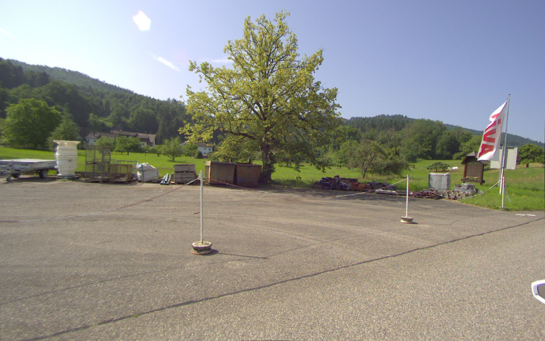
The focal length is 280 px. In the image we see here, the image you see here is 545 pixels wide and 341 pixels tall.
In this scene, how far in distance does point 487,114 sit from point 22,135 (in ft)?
301

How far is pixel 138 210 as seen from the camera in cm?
800

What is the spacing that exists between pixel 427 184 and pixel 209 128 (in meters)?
13.6

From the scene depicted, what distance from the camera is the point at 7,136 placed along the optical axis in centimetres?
6704

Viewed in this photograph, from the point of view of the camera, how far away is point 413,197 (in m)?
14.4

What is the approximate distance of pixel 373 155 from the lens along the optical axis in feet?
156

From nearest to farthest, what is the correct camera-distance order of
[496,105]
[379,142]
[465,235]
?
[465,235]
[496,105]
[379,142]

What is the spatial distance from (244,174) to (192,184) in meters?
3.03

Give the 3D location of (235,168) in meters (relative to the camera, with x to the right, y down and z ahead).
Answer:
(-2.27, -0.20, 16.32)

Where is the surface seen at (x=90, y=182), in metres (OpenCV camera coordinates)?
(-9.11, 0.48, 13.85)

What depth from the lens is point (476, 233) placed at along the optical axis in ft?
22.6

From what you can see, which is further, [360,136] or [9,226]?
[360,136]

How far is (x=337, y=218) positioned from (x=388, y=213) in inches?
93.8

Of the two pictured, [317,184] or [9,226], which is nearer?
[9,226]

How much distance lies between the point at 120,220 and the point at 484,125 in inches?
737

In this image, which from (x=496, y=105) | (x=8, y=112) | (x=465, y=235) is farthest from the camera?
(x=8, y=112)

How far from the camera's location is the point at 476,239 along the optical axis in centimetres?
621

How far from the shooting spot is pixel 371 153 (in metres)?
47.5

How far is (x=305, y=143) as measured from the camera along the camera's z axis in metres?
18.7

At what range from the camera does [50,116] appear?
233 feet

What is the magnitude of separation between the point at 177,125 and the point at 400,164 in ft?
217

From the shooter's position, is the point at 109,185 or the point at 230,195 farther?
the point at 109,185

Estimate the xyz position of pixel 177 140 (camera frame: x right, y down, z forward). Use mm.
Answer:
(-23336, -7522, 67491)
